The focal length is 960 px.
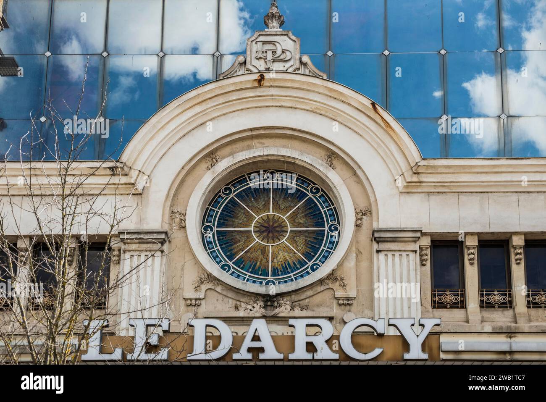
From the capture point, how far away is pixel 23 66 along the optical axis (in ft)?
81.4

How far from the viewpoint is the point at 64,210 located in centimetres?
1733

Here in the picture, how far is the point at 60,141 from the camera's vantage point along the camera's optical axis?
2411 centimetres

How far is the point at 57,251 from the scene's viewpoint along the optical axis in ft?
68.1

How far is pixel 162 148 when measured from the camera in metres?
22.0

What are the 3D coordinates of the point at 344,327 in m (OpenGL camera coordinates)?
(1.47, -2.59, -19.72)

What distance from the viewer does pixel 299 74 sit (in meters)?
22.1

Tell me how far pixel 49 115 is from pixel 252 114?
549 centimetres

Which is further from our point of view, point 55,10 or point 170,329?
point 55,10

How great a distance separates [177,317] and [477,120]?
8985mm

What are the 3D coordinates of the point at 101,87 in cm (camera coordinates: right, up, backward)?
(-439, 291, -2462)

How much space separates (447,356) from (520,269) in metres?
2.78

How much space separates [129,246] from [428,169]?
6.88m

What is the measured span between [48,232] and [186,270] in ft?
10.7

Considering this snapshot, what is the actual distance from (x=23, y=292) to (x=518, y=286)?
10756 mm

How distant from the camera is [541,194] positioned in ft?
70.6

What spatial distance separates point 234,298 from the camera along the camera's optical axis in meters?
21.0

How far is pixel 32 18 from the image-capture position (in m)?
25.4

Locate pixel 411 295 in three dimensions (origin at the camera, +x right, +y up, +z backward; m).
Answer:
(2.96, -2.01, -20.53)
